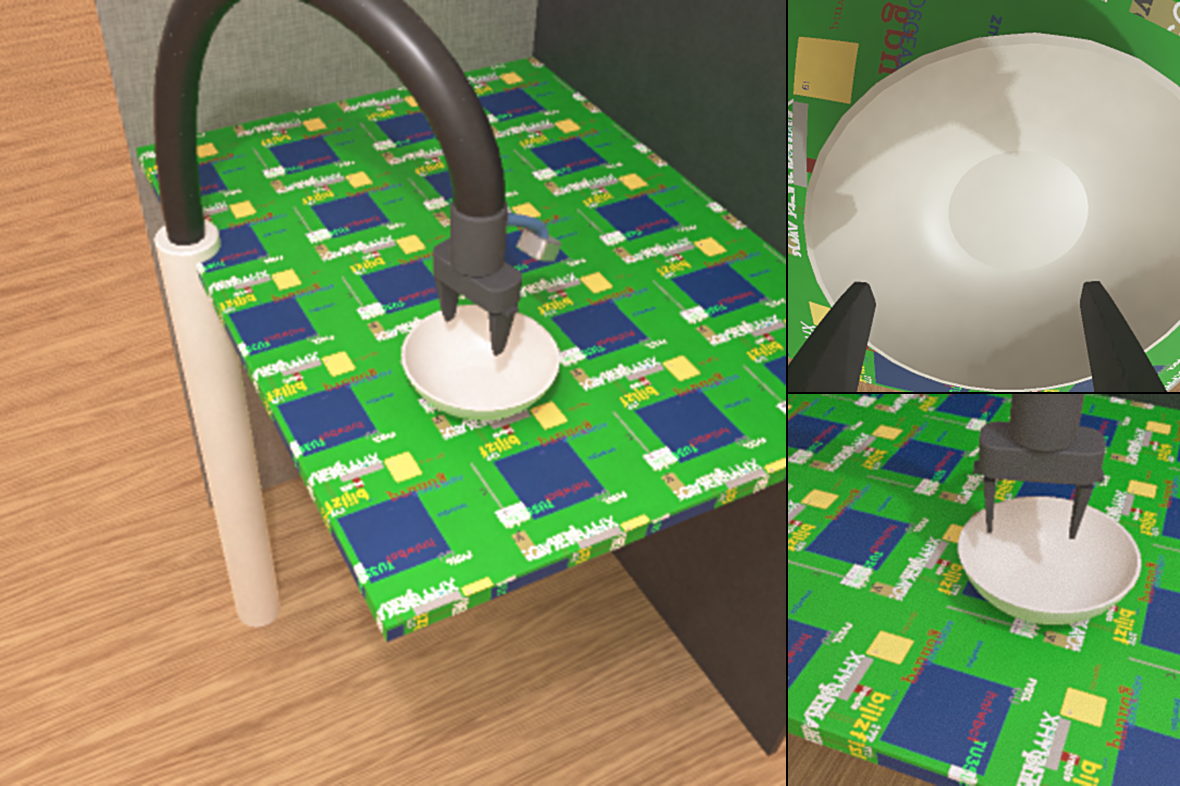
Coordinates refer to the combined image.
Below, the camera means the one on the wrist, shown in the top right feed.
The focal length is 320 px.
Is the bowl left or right of the robot hand? Answer in a sentence.
=> The bowl lies to the gripper's right.
